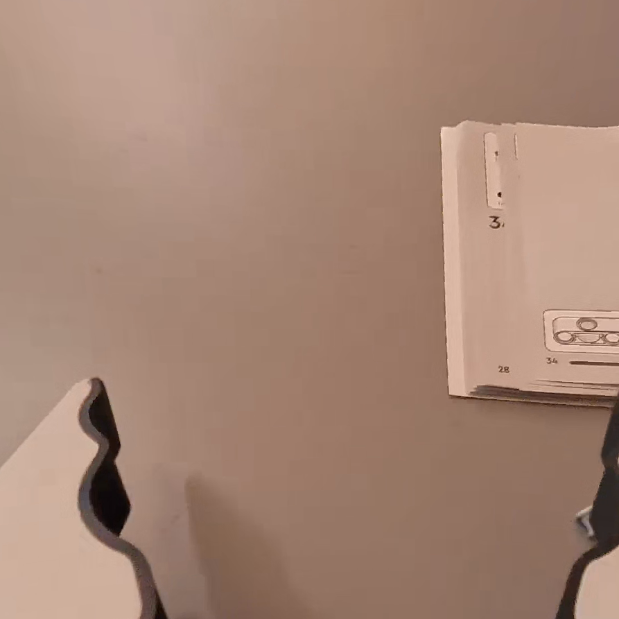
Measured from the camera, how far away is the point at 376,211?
22.7 centimetres

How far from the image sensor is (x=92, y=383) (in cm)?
13.3

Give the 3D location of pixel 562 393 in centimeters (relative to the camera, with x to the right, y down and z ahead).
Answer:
(8.4, 2.8, 17.5)

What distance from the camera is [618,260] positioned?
20.5 cm

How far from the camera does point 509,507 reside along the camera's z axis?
0.521 ft

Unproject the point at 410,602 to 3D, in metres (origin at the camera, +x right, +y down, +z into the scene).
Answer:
(0.029, 0.084, 0.144)

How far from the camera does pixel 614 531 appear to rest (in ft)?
0.287

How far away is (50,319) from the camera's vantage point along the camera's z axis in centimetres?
20.0

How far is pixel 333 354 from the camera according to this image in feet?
0.627

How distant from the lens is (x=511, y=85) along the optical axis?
0.880ft

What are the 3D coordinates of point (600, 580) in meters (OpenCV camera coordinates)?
(0.040, 0.037, 0.067)

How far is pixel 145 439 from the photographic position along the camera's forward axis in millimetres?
175
